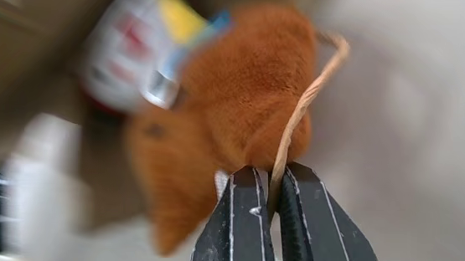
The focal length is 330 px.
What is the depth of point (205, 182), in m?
0.118
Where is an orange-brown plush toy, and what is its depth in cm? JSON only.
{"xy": [245, 80], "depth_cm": 10.7}
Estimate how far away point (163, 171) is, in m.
0.125
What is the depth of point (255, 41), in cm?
10.9
